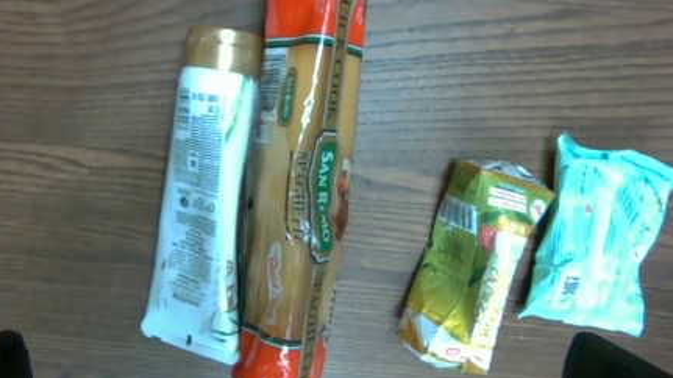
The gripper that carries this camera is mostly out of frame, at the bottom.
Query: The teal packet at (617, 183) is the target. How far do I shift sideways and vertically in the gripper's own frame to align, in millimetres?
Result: It's 218 mm to the right and 74 mm down in the gripper's frame.
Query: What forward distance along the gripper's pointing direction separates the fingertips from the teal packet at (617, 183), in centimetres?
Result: The teal packet at (617, 183): 22.8 cm.
